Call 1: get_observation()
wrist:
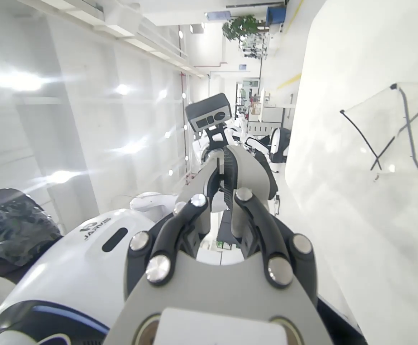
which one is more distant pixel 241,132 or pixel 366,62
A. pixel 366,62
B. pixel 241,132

B

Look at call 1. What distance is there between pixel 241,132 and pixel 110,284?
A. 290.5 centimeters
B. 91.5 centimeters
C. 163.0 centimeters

A

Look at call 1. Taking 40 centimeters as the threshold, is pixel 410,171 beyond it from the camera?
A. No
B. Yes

A

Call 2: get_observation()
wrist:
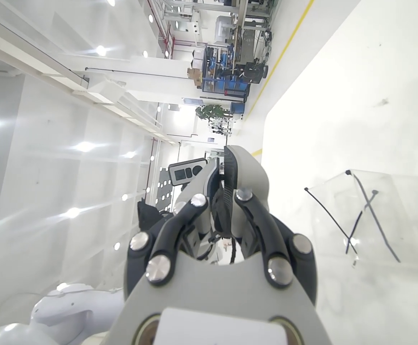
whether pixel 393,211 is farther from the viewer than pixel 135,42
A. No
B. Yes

A

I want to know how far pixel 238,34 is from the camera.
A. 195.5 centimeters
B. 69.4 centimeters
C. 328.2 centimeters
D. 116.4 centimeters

C

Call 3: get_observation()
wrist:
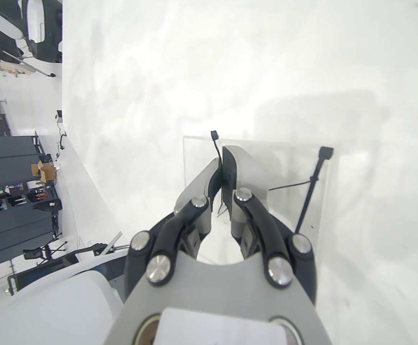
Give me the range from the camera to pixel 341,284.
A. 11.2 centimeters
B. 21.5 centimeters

A

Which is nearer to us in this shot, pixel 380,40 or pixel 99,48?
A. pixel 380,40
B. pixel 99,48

A

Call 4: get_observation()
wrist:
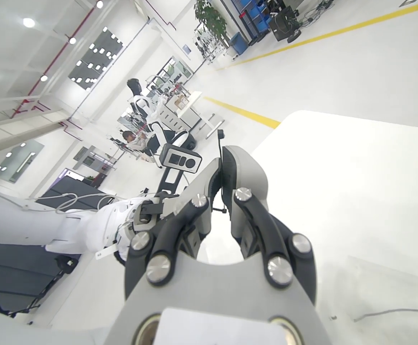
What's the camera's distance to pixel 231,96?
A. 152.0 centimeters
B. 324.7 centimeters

B

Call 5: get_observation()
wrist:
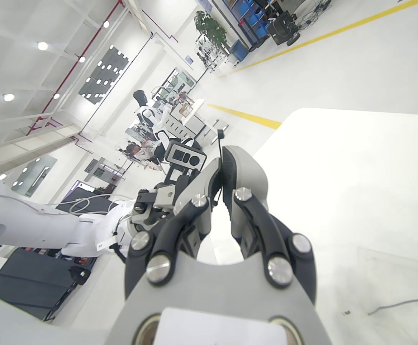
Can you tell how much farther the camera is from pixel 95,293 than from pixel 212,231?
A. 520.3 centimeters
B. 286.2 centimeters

B

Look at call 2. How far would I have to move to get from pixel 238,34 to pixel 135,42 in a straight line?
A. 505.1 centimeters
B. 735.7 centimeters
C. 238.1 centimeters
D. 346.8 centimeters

B

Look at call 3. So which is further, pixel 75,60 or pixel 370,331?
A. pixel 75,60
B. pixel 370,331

A

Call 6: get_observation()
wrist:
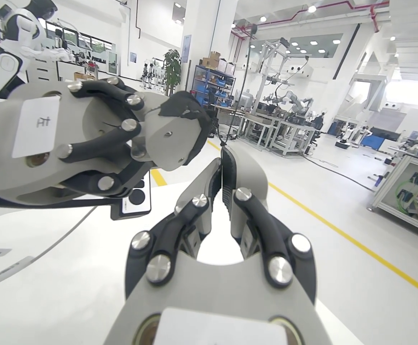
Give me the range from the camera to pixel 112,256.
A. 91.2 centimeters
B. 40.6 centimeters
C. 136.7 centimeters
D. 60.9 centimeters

B

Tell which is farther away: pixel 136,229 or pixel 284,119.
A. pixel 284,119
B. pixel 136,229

A

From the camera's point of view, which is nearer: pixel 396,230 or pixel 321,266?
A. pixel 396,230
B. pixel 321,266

B

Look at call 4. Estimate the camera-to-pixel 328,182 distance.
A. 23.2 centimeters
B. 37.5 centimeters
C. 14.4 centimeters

B

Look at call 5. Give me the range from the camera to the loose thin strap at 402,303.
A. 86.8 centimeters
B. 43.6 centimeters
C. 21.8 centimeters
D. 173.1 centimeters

C

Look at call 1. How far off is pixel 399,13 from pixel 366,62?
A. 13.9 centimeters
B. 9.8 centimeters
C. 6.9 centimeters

C

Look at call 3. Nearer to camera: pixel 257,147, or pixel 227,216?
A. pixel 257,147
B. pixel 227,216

A

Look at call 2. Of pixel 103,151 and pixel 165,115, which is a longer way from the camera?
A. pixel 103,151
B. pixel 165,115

B

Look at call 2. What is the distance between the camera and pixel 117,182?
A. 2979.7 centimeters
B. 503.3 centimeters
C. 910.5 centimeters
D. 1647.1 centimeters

C

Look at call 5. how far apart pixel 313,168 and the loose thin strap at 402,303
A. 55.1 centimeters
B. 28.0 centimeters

B

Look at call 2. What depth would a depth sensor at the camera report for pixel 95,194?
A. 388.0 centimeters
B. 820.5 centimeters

B

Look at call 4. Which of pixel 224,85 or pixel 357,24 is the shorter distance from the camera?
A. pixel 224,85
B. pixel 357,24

B

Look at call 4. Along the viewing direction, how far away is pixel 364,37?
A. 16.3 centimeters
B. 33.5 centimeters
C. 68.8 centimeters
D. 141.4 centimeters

D

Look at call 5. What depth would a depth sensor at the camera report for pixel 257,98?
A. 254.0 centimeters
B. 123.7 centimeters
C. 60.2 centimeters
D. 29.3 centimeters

A

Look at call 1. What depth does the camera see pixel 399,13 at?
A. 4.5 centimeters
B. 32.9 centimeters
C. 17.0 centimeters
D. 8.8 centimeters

C

